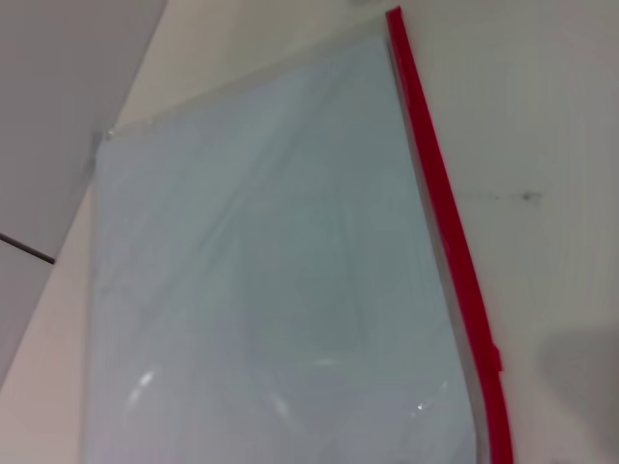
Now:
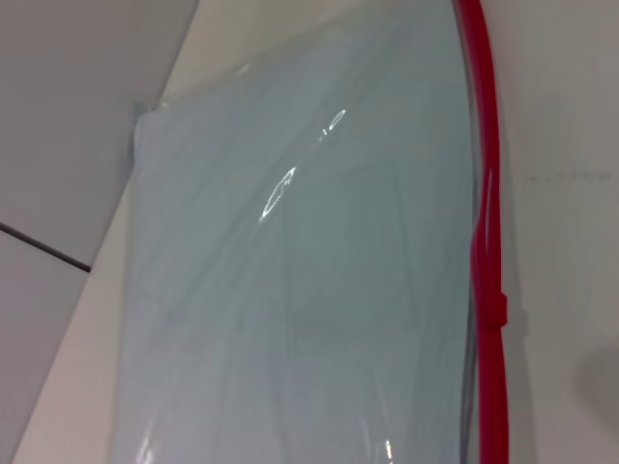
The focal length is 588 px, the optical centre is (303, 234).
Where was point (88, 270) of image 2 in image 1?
[52, 262]
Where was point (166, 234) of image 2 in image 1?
[126, 232]
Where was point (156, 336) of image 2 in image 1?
[115, 324]
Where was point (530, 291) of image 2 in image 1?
[428, 290]
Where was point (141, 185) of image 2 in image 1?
[103, 185]
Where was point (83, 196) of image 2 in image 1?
[49, 195]
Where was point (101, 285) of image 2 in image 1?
[64, 277]
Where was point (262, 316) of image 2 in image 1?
[210, 307]
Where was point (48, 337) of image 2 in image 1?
[16, 323]
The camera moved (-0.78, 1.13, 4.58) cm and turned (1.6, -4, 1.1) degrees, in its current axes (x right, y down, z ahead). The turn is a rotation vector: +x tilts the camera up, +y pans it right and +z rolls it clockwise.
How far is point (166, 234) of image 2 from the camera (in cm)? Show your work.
In image 1: (126, 232)
Lens distortion: small
Corrected for the turn = (126, 232) rotated by (-1.6, 4, -1.1) degrees = (170, 251)
Shift in y = 251 − 234 = 17 px
Pixels from centre = 251 − 234 = 17 px
Depth = (focal length × move down − pixels from centre × move ahead) ÷ shift = (588 × 1.13 − 17 × 4.58) ÷ 17 = (664.44 − 77.86) ÷ 17 = 586.58 ÷ 17 = 34.5 cm
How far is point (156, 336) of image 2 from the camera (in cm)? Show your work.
In image 1: (115, 324)
Lens distortion: small
Corrected for the turn = (115, 324) rotated by (-1.6, 4, -1.1) degrees = (160, 342)
Shift in y = 342 − 336 = 6 px, too small to triangulate
Estimated depth ≈ 31.3 cm
